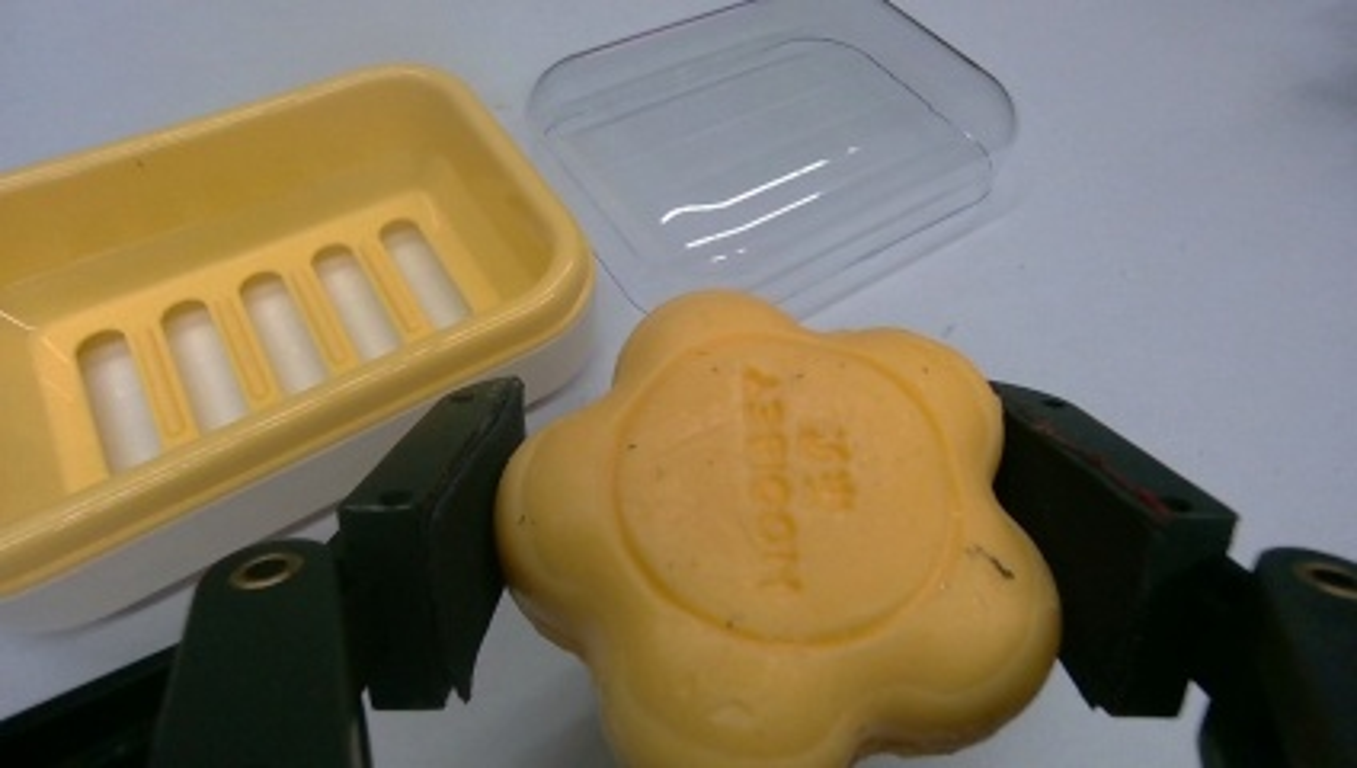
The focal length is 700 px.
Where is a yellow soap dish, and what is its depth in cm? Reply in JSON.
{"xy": [302, 260], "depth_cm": 17.0}
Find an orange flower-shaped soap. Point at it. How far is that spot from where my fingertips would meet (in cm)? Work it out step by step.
Where the fingertips would meet: pixel (741, 424), depth ≈ 11.2 cm
Orange flower-shaped soap: pixel (766, 552), depth ≈ 6.4 cm
Forward = object depth − fingertip depth = 6.4 − 11.2 = -4.8 cm
Right of the fingertips ≈ -0.2 cm
Down from the fingertips ≈ 0.9 cm
Straight-line distance = √(forward² + right² + down²) = √((-4.8)² + (-0.2)² + 0.9²) = 4.9 cm
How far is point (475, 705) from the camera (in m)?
0.13
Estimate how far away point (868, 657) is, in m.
0.06
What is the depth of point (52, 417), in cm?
14.4
